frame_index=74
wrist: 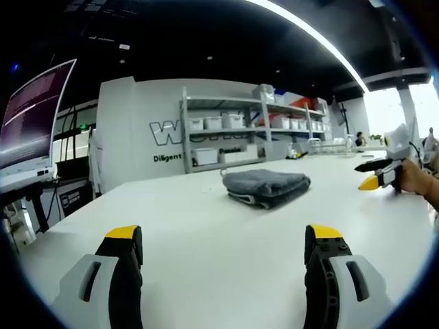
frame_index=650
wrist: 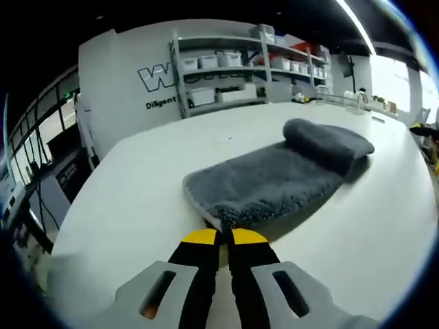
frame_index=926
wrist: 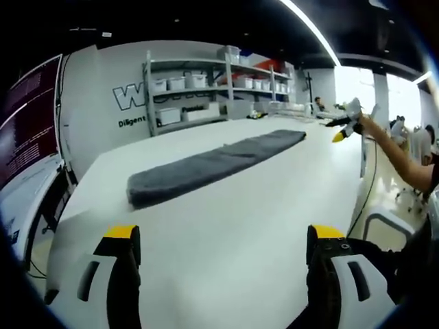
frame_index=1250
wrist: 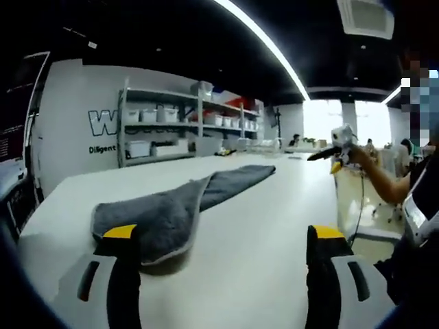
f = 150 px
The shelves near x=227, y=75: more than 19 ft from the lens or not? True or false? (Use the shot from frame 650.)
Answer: False.
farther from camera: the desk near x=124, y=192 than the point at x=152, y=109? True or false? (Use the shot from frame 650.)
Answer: False.
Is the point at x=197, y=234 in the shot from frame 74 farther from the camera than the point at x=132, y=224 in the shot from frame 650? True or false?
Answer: True.
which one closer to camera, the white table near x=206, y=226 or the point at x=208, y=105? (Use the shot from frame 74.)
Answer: The white table near x=206, y=226.
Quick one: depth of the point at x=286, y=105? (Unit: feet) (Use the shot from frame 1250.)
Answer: 18.1 ft.
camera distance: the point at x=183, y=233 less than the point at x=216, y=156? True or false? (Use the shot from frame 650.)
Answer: True.
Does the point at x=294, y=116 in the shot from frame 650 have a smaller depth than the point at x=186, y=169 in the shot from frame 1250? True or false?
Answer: True.
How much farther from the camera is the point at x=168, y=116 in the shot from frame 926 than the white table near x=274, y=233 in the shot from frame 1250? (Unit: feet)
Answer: 6.7 ft.
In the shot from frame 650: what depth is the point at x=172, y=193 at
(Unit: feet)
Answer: 0.7 ft.
